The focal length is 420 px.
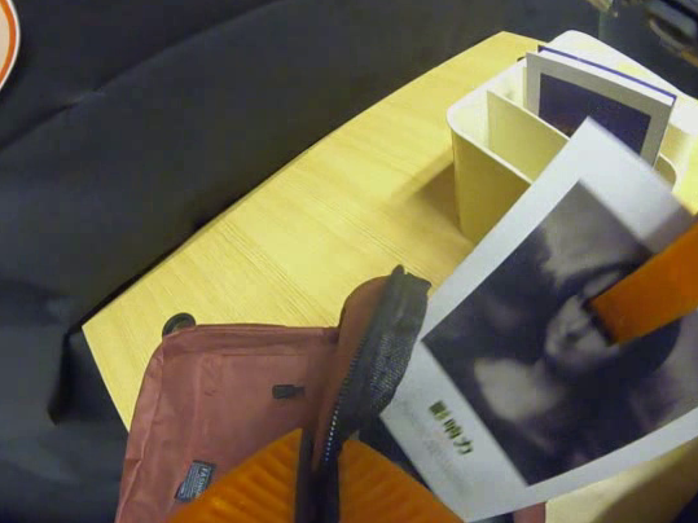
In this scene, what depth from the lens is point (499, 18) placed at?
751mm

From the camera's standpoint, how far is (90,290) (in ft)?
1.717

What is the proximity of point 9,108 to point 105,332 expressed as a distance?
0.415 meters

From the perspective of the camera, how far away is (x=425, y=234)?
55.8 centimetres

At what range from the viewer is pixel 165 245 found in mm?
584

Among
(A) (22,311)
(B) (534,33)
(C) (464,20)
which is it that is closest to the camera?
(A) (22,311)

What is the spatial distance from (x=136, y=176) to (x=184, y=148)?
0.074 metres

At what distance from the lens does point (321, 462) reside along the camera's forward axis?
0.374 feet

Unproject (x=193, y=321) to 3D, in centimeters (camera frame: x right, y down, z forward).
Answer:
(-21.5, 9.5, 54.0)

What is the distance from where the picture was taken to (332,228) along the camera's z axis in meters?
0.591

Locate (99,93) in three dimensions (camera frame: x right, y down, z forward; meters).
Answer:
(-0.255, -0.204, 0.342)

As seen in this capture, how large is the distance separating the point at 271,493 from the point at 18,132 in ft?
1.437

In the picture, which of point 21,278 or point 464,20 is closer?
point 21,278

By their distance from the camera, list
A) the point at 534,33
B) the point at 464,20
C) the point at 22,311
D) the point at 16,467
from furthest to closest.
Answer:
1. the point at 534,33
2. the point at 464,20
3. the point at 22,311
4. the point at 16,467

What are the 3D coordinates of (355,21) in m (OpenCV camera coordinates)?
(0.020, -0.392, 0.504)

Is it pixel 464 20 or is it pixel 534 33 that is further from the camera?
pixel 534 33

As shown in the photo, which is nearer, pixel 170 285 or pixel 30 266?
pixel 30 266

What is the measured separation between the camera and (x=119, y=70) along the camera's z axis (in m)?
0.339

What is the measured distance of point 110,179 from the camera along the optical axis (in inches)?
16.97

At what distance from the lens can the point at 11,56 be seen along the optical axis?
239 mm

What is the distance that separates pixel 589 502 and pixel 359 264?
44.6 cm

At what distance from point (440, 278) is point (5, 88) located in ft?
1.808

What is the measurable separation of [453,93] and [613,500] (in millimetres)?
780
